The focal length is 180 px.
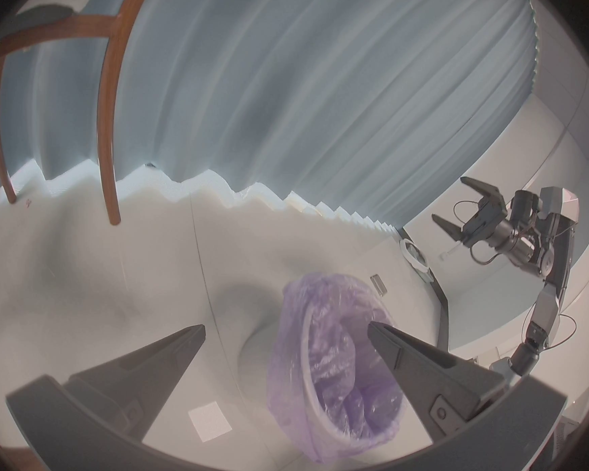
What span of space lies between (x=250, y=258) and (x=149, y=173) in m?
0.42

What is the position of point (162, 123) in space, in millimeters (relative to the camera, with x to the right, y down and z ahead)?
(-307, -271, 305)

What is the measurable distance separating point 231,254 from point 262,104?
39.9 centimetres

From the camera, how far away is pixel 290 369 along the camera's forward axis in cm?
13.8

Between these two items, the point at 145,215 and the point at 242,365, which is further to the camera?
the point at 145,215

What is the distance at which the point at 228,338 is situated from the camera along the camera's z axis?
0.31m

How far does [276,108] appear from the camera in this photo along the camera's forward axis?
0.37m

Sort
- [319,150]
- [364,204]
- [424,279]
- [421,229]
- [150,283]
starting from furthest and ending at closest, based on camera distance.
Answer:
[421,229] > [424,279] > [364,204] > [319,150] > [150,283]

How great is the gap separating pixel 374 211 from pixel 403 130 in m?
0.68

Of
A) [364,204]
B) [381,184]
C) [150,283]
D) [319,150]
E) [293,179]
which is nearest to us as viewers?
[150,283]

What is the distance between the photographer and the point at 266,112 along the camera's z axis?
38.6 cm

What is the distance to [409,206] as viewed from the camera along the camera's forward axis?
4.730 ft

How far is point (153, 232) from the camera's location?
33.8 centimetres

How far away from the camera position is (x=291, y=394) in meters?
0.12

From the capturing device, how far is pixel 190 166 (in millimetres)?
430

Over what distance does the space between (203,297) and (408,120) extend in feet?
3.10

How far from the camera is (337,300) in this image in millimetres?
255

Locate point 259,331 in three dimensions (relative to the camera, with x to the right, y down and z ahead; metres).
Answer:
(-0.078, 0.216, 0.358)

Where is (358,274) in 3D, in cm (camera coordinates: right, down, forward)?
(29.1, 17.4, 76.2)

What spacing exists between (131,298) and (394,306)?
1020mm

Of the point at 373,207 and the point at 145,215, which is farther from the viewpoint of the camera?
the point at 373,207

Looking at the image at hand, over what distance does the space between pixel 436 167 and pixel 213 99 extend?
4.512 feet
